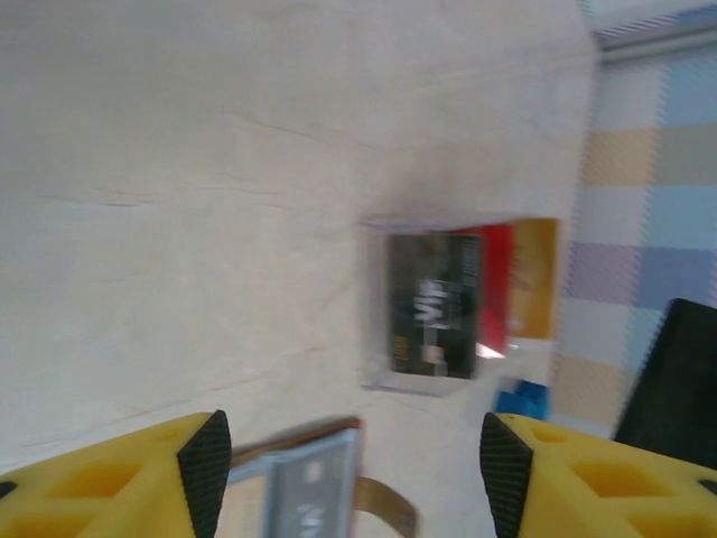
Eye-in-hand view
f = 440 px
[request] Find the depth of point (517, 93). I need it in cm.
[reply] 41.7 centimetres.
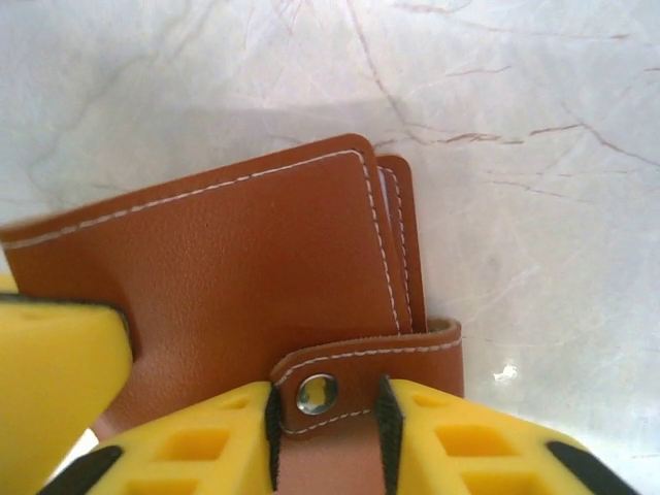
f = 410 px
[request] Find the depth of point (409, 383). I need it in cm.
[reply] 8.5 centimetres.
